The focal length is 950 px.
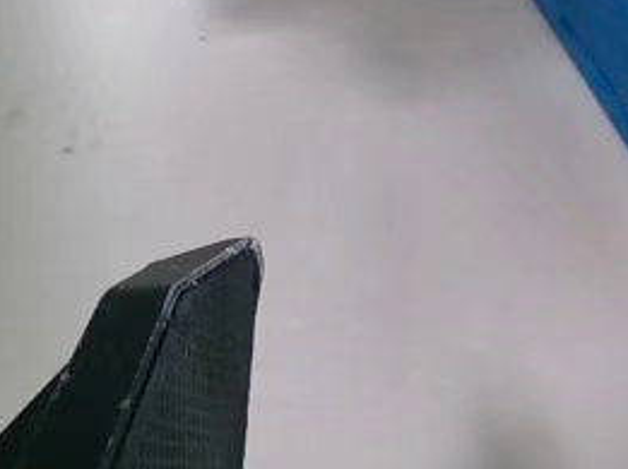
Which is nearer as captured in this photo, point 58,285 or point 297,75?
point 58,285

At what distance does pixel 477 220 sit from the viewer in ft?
0.848

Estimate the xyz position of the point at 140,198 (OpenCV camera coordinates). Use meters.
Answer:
(-0.044, -0.009, 0.254)

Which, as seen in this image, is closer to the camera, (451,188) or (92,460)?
(92,460)

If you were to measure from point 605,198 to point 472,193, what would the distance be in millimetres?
40

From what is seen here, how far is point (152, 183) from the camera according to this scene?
25.8 cm

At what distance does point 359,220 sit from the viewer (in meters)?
0.254

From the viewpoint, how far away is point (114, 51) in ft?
0.980

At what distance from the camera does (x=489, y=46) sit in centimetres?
32.0

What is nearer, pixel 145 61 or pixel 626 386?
pixel 626 386

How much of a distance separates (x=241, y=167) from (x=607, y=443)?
121mm

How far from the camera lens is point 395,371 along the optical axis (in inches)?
8.62

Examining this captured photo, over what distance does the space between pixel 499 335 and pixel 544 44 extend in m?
0.134

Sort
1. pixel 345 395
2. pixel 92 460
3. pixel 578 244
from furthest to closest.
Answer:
pixel 578 244
pixel 345 395
pixel 92 460

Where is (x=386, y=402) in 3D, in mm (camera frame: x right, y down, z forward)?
(16, 37, 213)

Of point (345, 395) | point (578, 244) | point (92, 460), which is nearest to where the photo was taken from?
point (92, 460)

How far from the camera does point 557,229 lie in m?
0.259

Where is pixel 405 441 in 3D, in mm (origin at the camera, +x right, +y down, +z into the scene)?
(20, 45, 206)

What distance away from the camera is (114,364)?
7.2cm

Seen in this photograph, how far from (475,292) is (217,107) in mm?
96

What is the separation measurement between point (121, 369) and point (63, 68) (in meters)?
0.234

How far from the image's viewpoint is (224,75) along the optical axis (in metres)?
0.295

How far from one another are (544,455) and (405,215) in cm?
7.9
